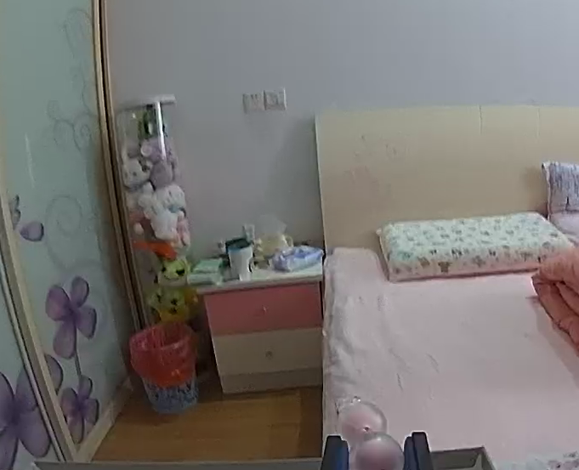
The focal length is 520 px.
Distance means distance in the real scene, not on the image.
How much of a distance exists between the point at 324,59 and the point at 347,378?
1.427 metres

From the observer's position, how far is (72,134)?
1883 mm

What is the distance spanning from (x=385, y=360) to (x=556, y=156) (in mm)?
1362

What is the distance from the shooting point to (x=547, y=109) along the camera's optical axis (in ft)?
6.485

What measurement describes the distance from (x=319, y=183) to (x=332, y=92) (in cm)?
38.6

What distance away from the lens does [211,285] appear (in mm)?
1934

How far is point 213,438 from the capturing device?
67.39 inches

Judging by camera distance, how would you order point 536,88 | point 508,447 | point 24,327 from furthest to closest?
1. point 536,88
2. point 24,327
3. point 508,447

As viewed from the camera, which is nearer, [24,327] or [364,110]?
[24,327]

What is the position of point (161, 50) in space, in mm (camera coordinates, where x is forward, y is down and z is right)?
(2133, -802, -565)

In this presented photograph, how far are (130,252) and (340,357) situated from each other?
1.351 metres

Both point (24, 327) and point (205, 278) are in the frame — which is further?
point (205, 278)

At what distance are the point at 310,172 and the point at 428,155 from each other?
1.586 feet

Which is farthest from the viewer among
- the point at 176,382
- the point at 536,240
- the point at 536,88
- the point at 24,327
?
the point at 536,88

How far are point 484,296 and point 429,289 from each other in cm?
17.7

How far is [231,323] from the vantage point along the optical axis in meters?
1.941

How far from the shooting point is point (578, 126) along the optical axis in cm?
196.7

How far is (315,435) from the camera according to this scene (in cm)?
163.3

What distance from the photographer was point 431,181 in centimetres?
205.5

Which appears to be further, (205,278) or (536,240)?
(205,278)

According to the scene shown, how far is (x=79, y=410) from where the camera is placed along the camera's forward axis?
1673mm

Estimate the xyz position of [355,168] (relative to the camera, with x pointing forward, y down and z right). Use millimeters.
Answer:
(2079, -267, 258)

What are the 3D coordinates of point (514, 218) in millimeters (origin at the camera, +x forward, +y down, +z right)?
(1927, -85, 873)
